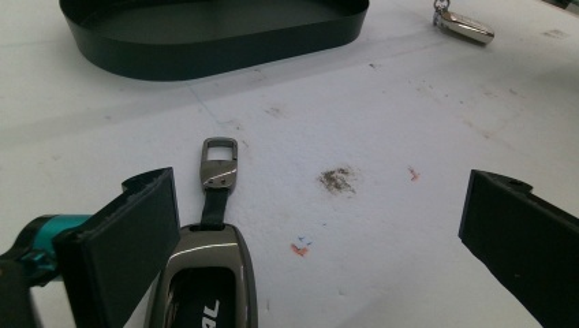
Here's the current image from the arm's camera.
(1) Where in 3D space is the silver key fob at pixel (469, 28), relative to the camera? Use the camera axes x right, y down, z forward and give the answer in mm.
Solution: (224, -170, 367)
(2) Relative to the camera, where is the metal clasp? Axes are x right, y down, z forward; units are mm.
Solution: (-41, 5, 169)
